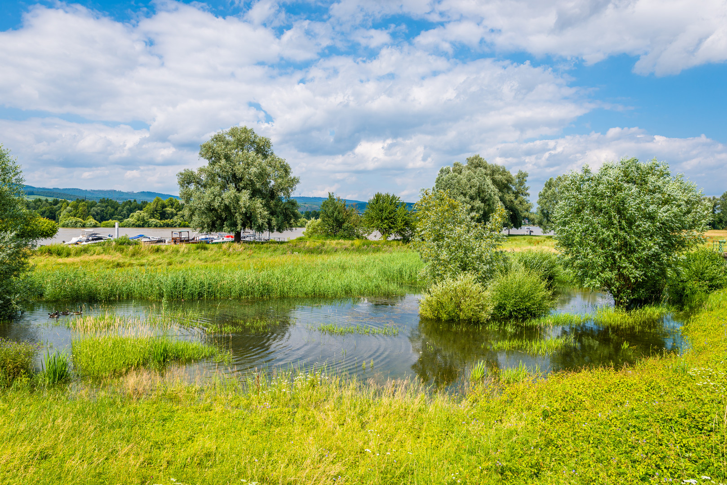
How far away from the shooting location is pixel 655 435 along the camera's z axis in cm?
625

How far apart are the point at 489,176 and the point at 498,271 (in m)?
59.8

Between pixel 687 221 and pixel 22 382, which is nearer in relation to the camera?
pixel 22 382

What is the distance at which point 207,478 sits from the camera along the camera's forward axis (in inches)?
210

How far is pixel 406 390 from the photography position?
9.98 meters

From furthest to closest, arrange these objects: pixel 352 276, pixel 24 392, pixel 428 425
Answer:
pixel 352 276 → pixel 24 392 → pixel 428 425

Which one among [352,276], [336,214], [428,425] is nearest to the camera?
[428,425]

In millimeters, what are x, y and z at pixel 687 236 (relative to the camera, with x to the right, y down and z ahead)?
(17443, -302, 20516)

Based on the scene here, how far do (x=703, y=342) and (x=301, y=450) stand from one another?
1449 cm

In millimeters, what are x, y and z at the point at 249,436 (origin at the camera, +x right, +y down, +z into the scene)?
(-2003, 3404, 6680)

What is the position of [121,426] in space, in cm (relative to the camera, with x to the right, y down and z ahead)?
(-437, 332, 689)

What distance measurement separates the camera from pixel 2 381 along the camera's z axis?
9320mm

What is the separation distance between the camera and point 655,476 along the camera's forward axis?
17.3 ft

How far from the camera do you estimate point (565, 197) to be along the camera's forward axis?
834 inches

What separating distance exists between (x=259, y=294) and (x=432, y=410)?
18.0 meters

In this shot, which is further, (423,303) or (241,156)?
(241,156)

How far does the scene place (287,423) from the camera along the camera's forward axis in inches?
292

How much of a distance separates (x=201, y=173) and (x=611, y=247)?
4264 centimetres

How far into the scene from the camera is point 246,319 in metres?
18.3

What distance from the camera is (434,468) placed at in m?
5.89

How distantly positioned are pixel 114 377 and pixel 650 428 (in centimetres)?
1222

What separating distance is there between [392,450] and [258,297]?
1883cm

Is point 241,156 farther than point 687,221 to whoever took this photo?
Yes
